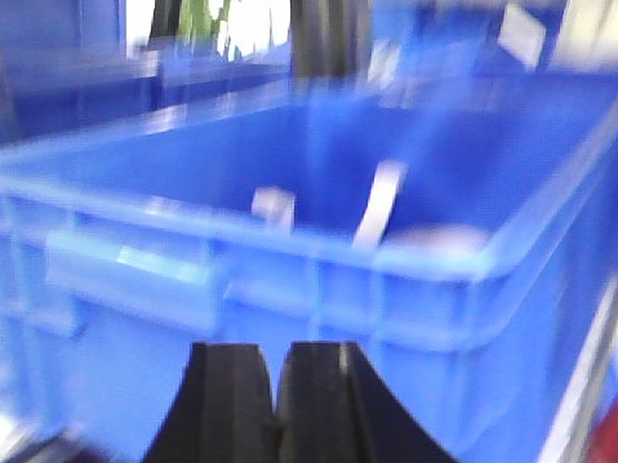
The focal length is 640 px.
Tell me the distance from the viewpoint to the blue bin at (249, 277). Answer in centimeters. It's roughly 27 centimeters from the lens.
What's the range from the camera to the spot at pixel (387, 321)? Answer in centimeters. It's about 25 centimeters away.
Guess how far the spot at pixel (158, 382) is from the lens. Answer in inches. I'd estimate 13 inches.
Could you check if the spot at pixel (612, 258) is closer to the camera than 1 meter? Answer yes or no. Yes
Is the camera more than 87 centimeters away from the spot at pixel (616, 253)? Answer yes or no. No
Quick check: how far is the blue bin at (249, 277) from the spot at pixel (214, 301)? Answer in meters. I'd say 0.02 meters.
